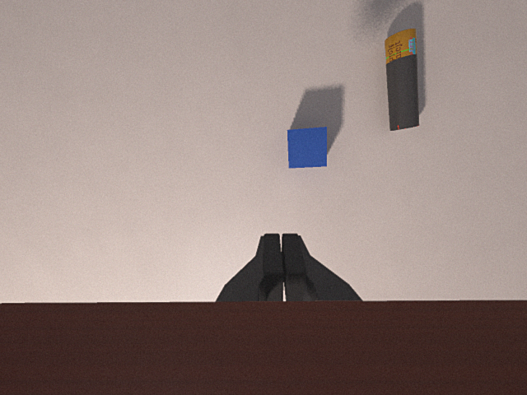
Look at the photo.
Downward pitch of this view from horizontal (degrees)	72
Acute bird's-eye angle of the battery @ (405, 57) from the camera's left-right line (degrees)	79
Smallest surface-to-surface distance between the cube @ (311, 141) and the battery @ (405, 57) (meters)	0.054
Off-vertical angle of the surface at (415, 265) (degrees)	90
